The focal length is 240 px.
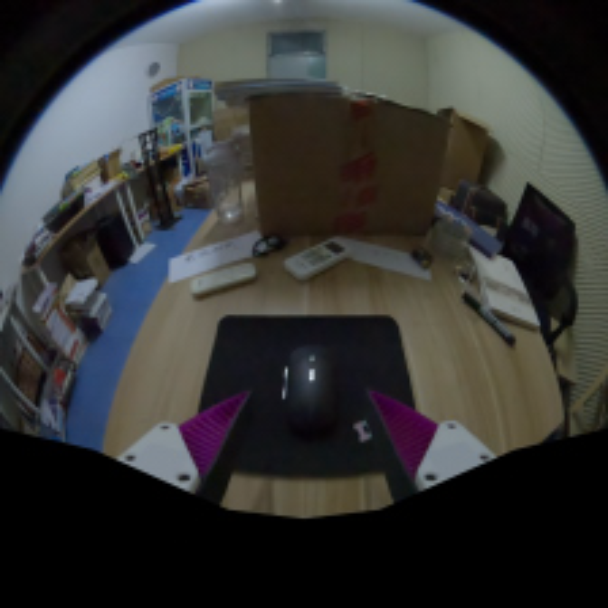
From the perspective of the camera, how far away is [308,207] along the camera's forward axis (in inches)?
17.71

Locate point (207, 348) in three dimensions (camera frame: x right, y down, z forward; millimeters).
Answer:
(-135, 63, 308)

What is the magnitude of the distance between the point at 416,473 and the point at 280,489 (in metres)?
0.188

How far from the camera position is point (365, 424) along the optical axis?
0.234 meters

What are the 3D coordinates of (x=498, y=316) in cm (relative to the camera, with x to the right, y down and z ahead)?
(37.1, 2.5, 33.9)

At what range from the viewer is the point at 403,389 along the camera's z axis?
26.1 centimetres

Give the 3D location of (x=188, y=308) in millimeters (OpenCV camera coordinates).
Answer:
(-193, 8, 364)

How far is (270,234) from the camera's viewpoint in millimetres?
489

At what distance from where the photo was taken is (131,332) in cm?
119.7

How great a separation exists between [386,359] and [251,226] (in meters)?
0.439

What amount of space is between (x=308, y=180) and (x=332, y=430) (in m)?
0.410

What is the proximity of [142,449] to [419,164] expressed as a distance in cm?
56.1

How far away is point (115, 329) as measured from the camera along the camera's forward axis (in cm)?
120.3

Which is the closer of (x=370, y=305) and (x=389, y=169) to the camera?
(x=370, y=305)

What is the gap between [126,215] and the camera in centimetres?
165.1

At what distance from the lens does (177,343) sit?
1.028 ft

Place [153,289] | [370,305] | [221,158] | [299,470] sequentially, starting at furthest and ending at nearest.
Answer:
[153,289] → [221,158] → [370,305] → [299,470]

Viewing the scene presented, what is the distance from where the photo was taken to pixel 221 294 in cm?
38.5

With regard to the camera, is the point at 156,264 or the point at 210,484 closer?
the point at 210,484

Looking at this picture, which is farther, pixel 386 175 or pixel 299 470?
pixel 386 175

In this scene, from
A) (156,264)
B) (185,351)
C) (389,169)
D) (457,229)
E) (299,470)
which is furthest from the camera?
(156,264)

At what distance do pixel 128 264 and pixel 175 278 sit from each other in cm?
189.6

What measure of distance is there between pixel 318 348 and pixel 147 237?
2544 mm
